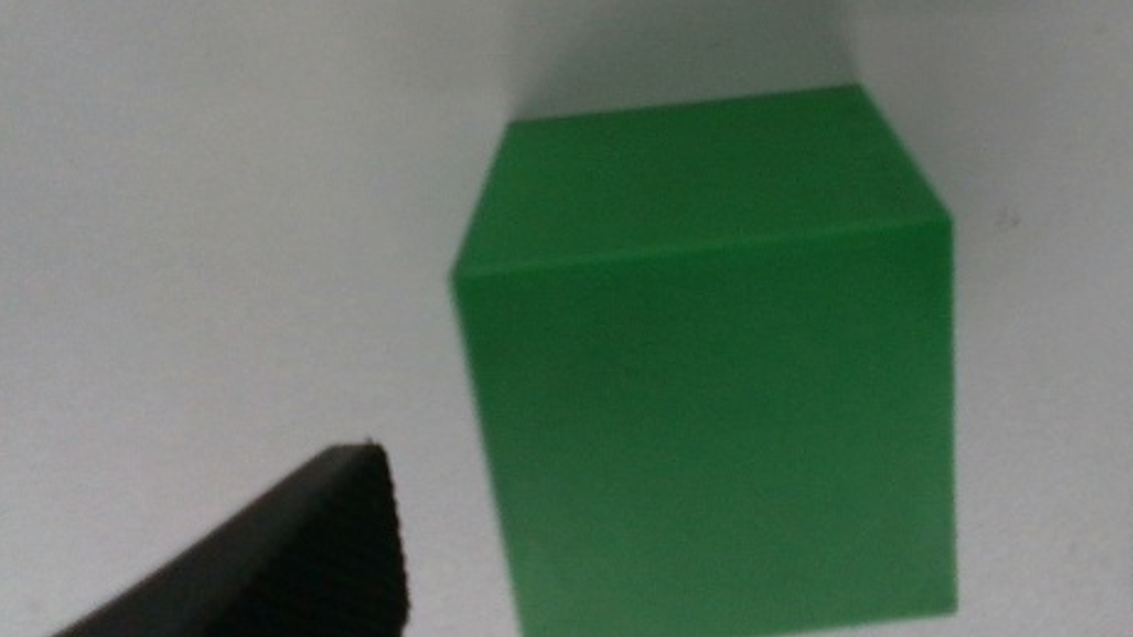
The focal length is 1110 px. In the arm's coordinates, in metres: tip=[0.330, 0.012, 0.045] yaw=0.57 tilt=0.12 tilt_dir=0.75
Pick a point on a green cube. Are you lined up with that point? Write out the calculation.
Green cube: pixel (713, 377)
Going straight down, the gripper lands at: (787, 561)
Offset right in the picture ~ -0.009 m
Offset up in the picture ~ 0.025 m
Picture right, in the arm's axes = (cos(yaw), sin(yaw)) = (cos(0.57), sin(0.57)) = (0.842, 0.540)
Picture up, in the arm's axes = (-sin(yaw), cos(yaw)) = (-0.540, 0.842)
Move = offset right * picture right + offset up * picture up = -0.009 * (0.842, 0.540) + 0.025 * (-0.540, 0.842) = (-0.021, 0.016) m
New position = tip + move = (0.330, 0.012) + (-0.021, 0.016) = (0.309, 0.028) m
Distance to move = sqrt((-0.021)**2 + 0.016**2) = 0.026 m
Lined up (within 0.02 m)? 0.026 >= 0.02, so no
